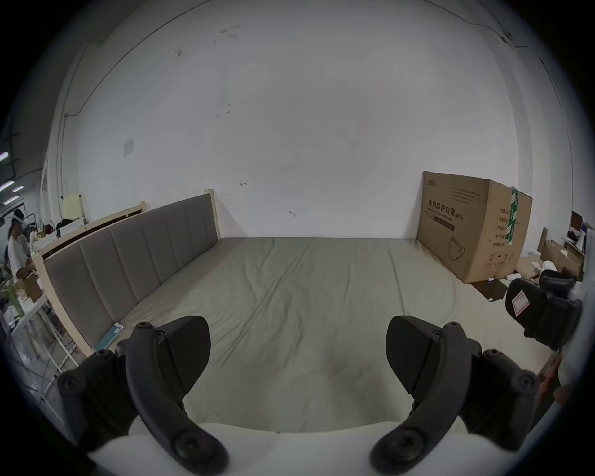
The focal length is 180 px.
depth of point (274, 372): 14 inches
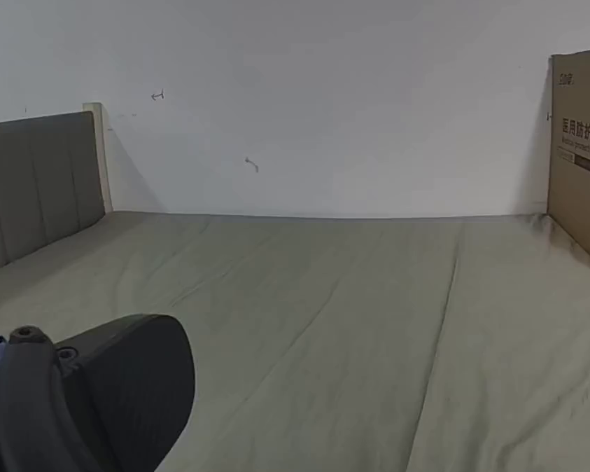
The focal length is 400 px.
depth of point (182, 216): 52 inches
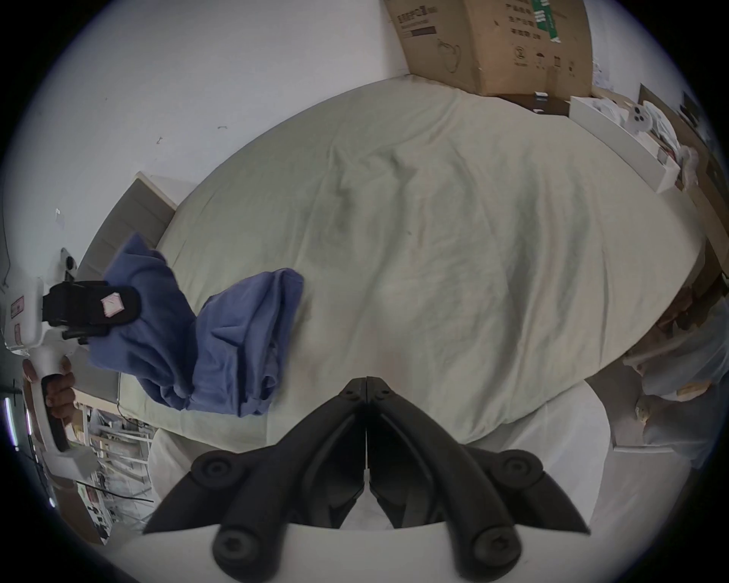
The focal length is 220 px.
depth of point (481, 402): 5 inches
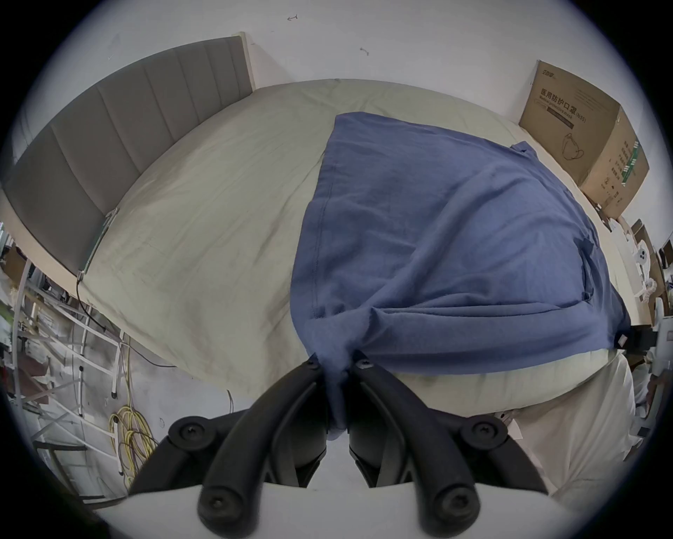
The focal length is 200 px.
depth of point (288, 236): 7 inches
